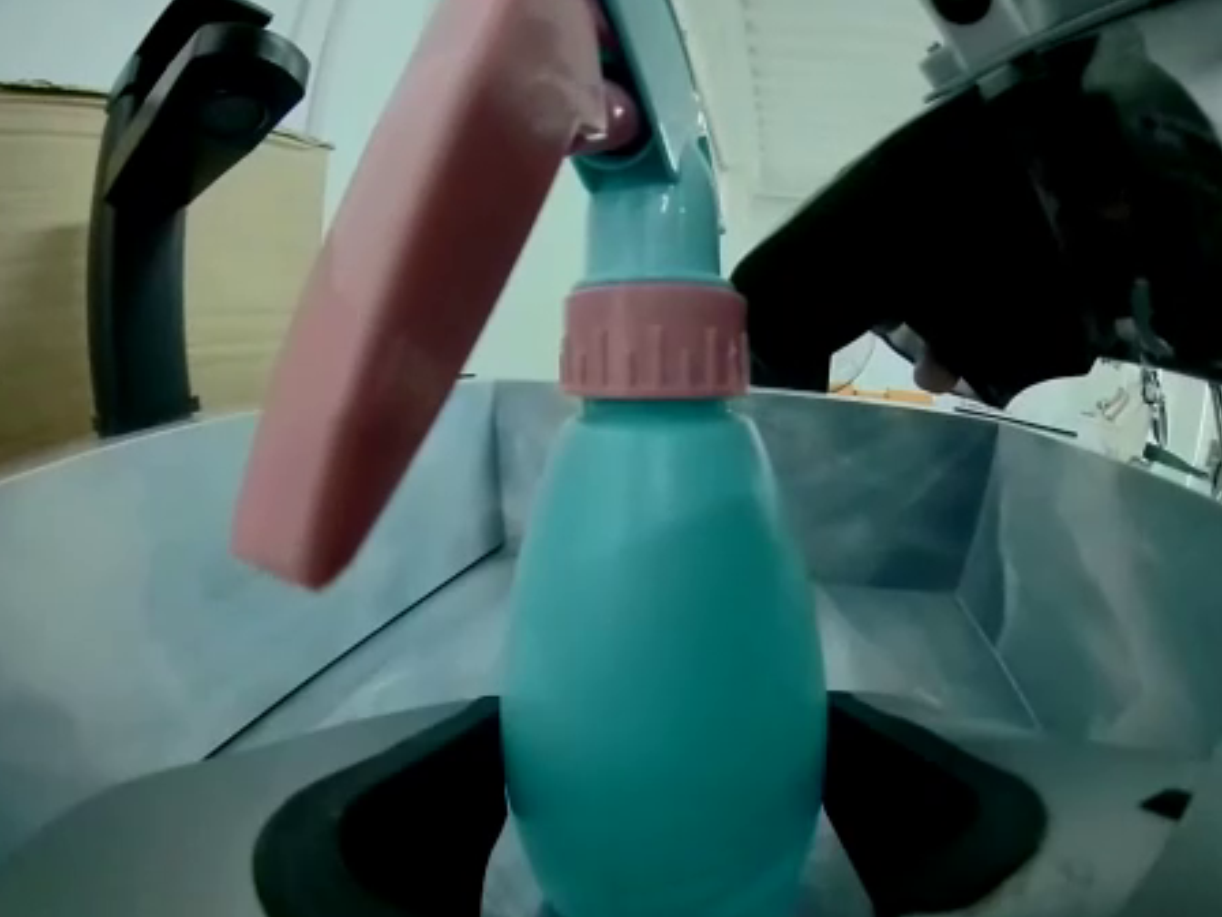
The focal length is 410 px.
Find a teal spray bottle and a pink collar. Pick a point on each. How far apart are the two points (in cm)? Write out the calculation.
Teal spray bottle: at (664, 705), depth ≈ 5.6 cm
Pink collar: at (656, 339), depth ≈ 5.7 cm
Difference across the image ≈ 5.3 cm
Depth difference = 5.7 - 5.6 = 0.1 cm
Straight-line distance = √(difference across the image² + depth difference²) = √(5.3² + 0.1²) = 5.3 cm
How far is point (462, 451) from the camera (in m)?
0.270
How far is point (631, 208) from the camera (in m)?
0.057
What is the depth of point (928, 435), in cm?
22.9
